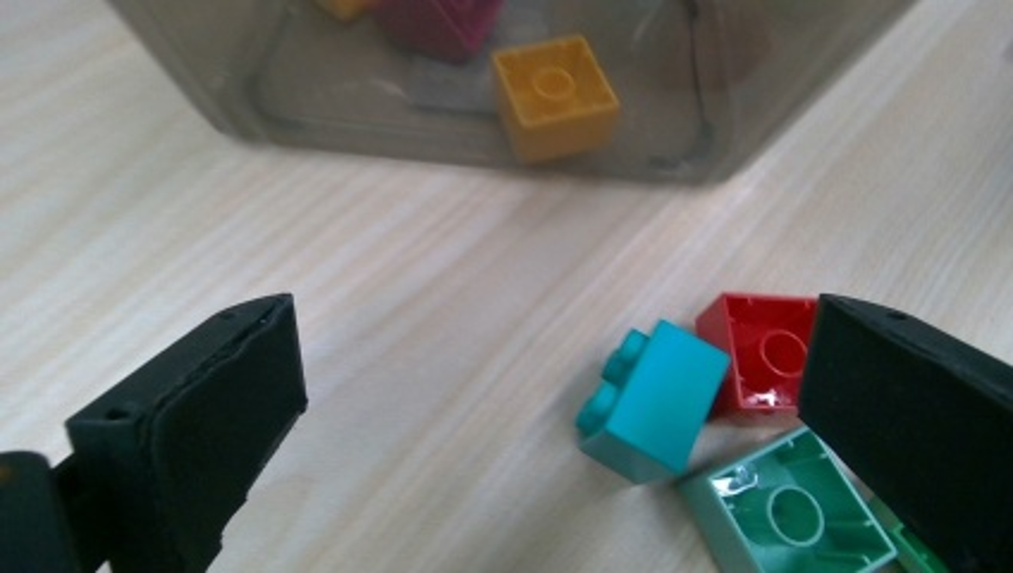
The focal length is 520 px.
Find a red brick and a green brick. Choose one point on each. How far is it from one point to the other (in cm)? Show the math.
Red brick: at (760, 352), depth ≈ 13.6 cm
Green brick: at (787, 512), depth ≈ 12.4 cm
Offset in the image plane ≈ 3.7 cm
Depth offset = 13.6 − 12.4 = 1.2 cm
Total distance = √(offset in the image plane² + depth offset²) = √(3.7² + 1.2²) = 3.9 cm
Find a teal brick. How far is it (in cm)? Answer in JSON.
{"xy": [655, 399], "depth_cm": 11.9}
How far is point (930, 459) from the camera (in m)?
0.067
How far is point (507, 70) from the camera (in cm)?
13.6
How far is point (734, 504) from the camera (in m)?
0.128
